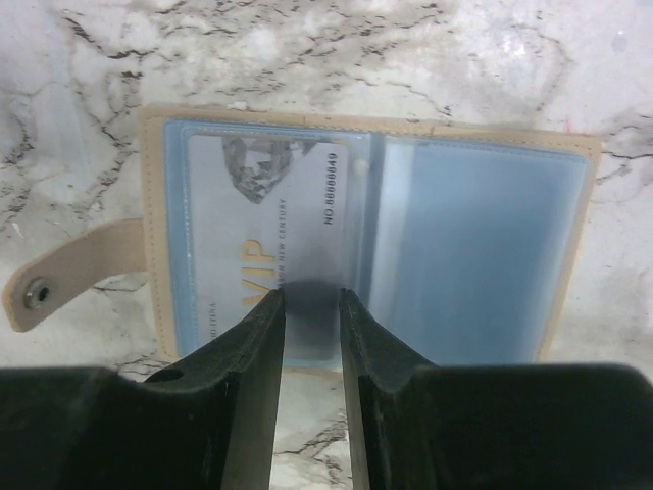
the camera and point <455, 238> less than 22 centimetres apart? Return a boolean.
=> true
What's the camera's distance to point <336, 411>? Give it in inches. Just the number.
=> 7.0
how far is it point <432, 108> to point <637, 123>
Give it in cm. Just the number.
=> 6.9
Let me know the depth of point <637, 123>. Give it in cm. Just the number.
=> 13.3
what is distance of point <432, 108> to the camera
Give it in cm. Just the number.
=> 13.5
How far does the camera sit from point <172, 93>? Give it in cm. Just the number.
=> 13.8
